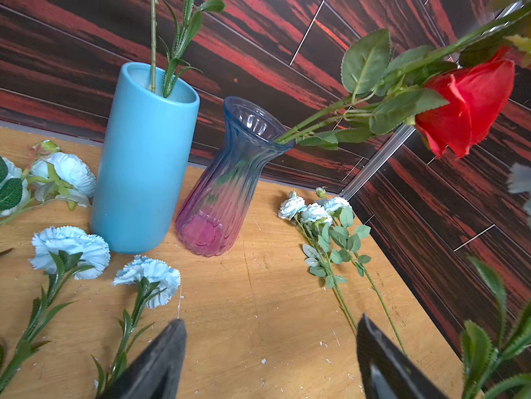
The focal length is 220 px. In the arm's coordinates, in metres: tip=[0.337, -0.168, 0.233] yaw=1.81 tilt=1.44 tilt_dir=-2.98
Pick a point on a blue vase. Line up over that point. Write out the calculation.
Blue vase: at (146, 155)
Going straight down, the gripper lands: below the picture
Gap right in the picture: about -0.104 m
Gap up in the picture: about 0.159 m
Picture right, in the arm's axes = (cos(yaw), sin(yaw)) = (cos(1.81), sin(1.81)) = (-0.237, 0.972)
Picture up, in the arm's axes = (-sin(yaw), cos(yaw)) = (-0.972, -0.237)
Move = gap right * picture right + gap up * picture up = -0.104 * (-0.237, 0.972) + 0.159 * (-0.972, -0.237) = (-0.130, -0.139) m
Target = tip + move = (0.337, -0.168) + (-0.130, -0.139) = (0.207, -0.307) m
Length of the move = sqrt((-0.130)^2 + (-0.139)^2) = 0.190 m
Lined up already (within 0.02 m)? 0.190 >= 0.02, so no
